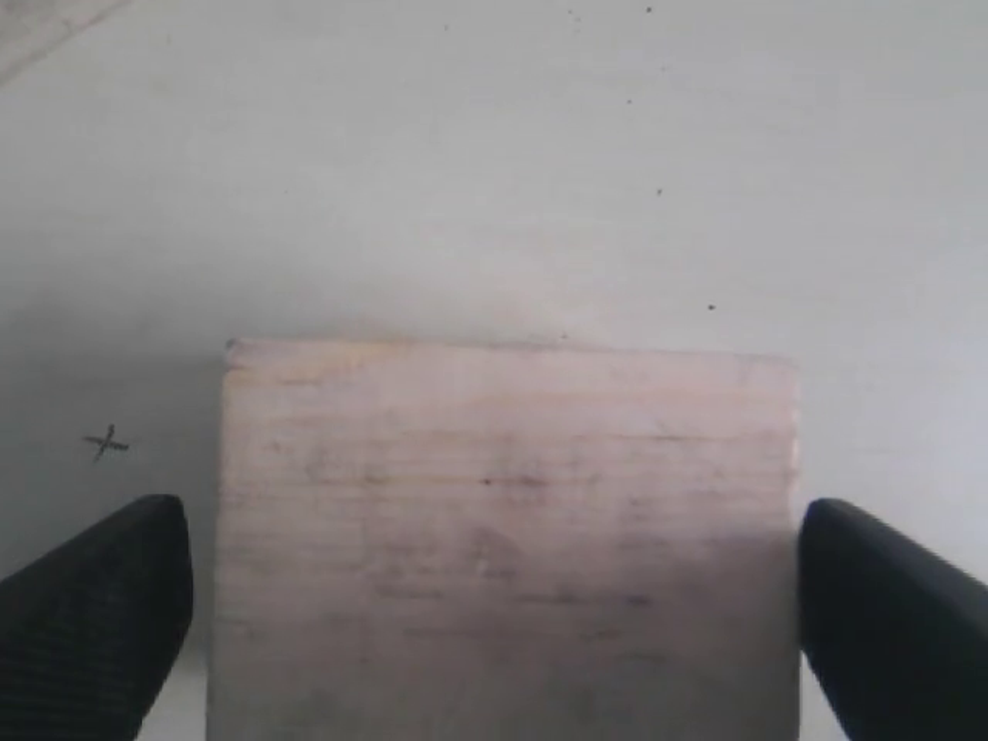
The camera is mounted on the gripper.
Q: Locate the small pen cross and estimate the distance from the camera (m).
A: (107, 445), 0.18 m
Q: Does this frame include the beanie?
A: no
